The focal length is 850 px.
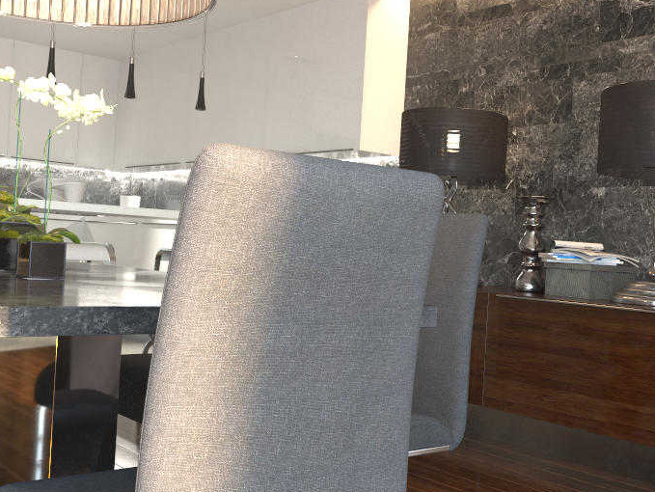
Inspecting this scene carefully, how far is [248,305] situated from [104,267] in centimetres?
164

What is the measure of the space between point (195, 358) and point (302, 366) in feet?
0.47

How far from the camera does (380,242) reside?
106 cm

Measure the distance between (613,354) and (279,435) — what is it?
8.77 feet

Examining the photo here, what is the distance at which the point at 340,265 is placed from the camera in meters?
1.03

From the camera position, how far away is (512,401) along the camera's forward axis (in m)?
3.79

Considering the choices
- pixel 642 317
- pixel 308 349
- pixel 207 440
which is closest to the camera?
pixel 207 440

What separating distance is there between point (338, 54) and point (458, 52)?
0.82 metres

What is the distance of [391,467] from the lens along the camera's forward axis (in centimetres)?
114

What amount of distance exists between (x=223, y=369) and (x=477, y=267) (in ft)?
3.89

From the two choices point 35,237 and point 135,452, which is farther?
point 135,452

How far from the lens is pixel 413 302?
1126 millimetres

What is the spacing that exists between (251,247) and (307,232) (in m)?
0.07

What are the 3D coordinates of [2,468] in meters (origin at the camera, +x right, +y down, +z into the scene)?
(-0.64, 0.44, 1.72)

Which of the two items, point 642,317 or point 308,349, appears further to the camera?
point 642,317

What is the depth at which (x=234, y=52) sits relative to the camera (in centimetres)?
653

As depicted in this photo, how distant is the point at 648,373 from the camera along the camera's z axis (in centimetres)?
326

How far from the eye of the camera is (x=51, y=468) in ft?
4.99

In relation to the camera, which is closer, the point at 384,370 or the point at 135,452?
the point at 384,370

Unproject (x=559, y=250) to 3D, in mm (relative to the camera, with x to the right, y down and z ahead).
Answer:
(1109, 21, 4005)

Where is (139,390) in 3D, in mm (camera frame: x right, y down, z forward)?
(-503, 387, 2314)

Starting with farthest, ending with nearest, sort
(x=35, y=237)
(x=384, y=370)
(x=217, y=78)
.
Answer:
(x=217, y=78)
(x=35, y=237)
(x=384, y=370)

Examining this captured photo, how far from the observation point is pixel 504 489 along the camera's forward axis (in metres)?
3.10
